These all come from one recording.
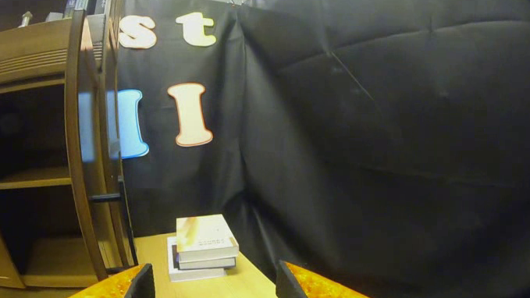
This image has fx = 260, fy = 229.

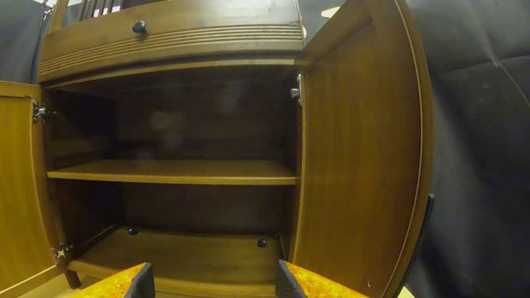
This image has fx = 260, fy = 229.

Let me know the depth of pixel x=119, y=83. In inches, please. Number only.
17.9
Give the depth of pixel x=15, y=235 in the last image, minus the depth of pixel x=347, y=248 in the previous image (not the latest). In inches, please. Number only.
-15.7
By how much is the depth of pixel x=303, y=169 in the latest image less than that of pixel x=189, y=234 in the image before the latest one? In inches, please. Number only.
11.6
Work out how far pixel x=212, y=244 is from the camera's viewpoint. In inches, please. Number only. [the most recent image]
25.3
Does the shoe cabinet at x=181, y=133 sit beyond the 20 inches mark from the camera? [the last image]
Yes.
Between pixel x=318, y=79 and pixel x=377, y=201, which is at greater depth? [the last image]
pixel x=318, y=79
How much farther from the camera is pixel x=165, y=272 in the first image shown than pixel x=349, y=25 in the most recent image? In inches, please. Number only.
17.1
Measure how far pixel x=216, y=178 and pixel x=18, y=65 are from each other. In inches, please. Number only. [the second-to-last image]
37.8
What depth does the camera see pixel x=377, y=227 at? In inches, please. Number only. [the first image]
23.2
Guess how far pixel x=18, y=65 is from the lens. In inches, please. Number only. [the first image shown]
11.0
